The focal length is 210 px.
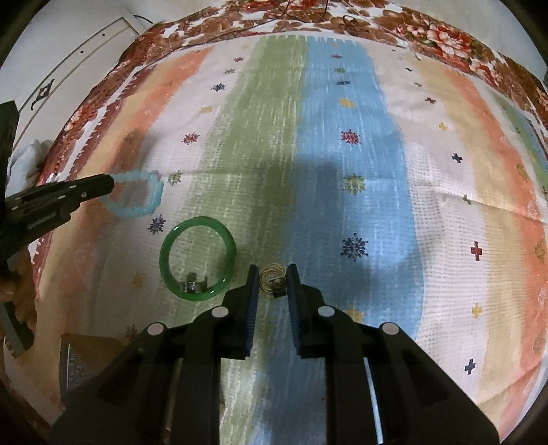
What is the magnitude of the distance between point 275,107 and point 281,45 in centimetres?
23.5

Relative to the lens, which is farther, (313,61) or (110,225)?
(313,61)

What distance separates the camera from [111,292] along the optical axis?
6.69 inches

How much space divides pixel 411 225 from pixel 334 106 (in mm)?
168

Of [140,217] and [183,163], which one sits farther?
[183,163]

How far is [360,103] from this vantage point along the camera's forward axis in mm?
225

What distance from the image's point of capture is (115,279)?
0.176 metres

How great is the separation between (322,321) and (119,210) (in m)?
0.259

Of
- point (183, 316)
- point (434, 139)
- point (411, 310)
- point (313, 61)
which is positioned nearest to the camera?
point (411, 310)

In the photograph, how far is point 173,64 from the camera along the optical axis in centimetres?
37.0

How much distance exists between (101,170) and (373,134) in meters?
0.397

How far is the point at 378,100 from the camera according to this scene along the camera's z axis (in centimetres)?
22.5

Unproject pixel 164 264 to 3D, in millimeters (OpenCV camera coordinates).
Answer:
(-102, 40, 175)

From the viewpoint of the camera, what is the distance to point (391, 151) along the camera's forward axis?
19.0cm

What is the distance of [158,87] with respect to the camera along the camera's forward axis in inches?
12.80

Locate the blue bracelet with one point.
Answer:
(135, 197)

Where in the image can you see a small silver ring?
[194, 286]

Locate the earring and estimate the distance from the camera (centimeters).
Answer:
(272, 277), 12.3 centimeters

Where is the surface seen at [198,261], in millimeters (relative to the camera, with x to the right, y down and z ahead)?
(-67, 35, 176)

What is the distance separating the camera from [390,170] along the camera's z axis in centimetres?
18.2
